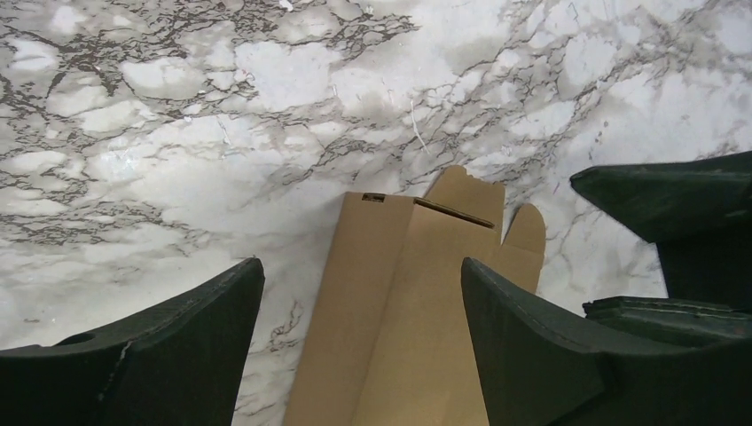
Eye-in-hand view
- State the distance between the gripper fingertips and the cardboard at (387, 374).
- I'd put it at 6.0 cm.
